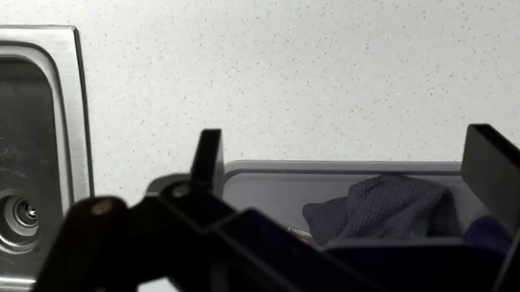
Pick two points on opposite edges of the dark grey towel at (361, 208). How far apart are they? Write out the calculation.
Real span ≈ 17.1 cm
Endpoints: (302, 212), (453, 203)
Apparent span = √((453 - 302)² + (212 - 203)²) = 151 px
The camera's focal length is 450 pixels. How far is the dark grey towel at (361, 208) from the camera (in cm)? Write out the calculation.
Distance = focal length × real span / apparent span = 450 × 17.1 / 151 = 51.0 cm
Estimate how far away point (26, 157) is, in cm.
75.1
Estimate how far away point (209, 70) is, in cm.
55.1
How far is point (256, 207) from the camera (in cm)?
56.2
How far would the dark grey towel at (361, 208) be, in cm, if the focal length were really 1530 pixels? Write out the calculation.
Distance = focal length × real span / apparent span = 1530 × 17.1 / 151 = 173.3 cm
